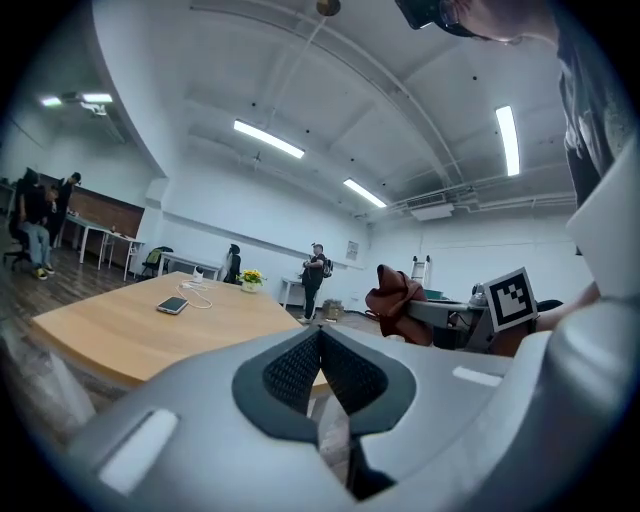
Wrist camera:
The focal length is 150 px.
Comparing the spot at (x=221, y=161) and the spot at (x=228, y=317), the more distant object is the spot at (x=221, y=161).
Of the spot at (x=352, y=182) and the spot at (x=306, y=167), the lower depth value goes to the spot at (x=352, y=182).
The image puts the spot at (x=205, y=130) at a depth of 2.1 m.
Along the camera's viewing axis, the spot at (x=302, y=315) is 3.2 m out.
